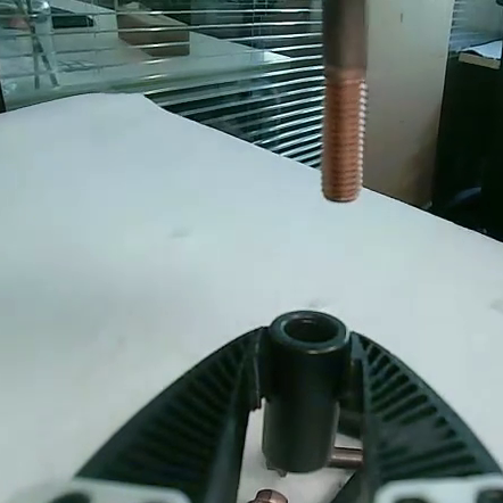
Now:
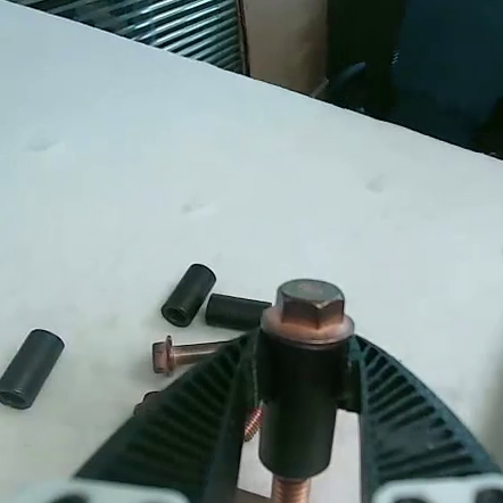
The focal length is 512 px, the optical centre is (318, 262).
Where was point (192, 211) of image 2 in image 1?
[311, 308]
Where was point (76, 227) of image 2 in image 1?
[202, 309]
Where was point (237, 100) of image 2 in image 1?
[360, 210]
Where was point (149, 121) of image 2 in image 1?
[278, 221]
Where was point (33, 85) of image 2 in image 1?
[181, 181]
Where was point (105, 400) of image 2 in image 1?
hidden
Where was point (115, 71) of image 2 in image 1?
[252, 175]
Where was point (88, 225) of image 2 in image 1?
[212, 310]
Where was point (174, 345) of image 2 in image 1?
hidden
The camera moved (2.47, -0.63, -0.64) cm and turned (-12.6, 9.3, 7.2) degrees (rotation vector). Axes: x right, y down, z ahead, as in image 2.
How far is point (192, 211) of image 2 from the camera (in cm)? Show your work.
Same point in image 1: (311, 308)
Lens distortion: small
With the camera's turn undone = (311, 308) rotated by (12.6, -9.3, -7.2) degrees = (225, 201)
Parallax in x = 225 - 192 = 33 px
Pixels from centre = 225 - 318 = -93 px
Depth = (focal length * move right - pixels from centre * move ahead) / parallax = (512 * 2.47 - (-93) * (-0.64)) / 33 = (1264.64 - 59.52) / 33 = 1205.12 / 33 = 36.5 cm
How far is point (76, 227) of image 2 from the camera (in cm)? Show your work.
Same point in image 1: (202, 309)
Lens distortion: small
With the camera's turn undone = (202, 309) rotated by (12.6, -9.3, -7.2) degrees = (110, 216)
Parallax in x = 110 - 76 = 34 px
Pixels from centre = 110 - 318 = -208 px
Depth = (focal length * move right - pixels from centre * move ahead) / parallax = (512 * 2.47 - (-208) * (-0.64)) / 34 = (1264.64 - 133.12) / 34 = 1131.52 / 34 = 33.3 cm
